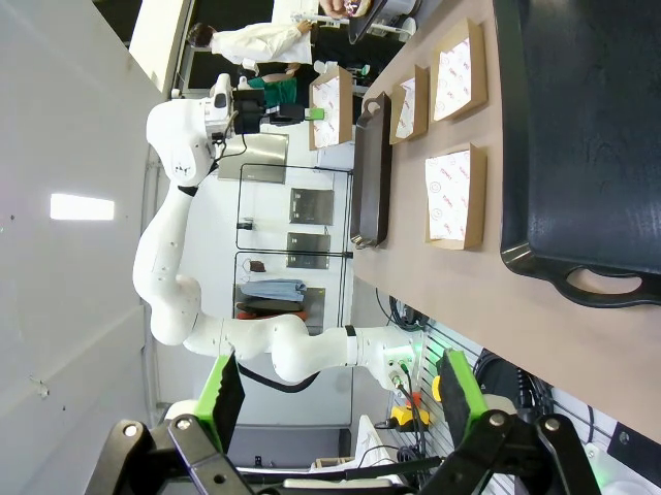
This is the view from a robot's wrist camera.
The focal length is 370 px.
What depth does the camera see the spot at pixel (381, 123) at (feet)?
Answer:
3 feet.
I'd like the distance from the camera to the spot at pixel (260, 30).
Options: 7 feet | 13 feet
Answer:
7 feet
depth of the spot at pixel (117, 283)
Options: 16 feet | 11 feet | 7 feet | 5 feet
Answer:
11 feet
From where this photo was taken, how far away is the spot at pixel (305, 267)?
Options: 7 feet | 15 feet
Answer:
15 feet
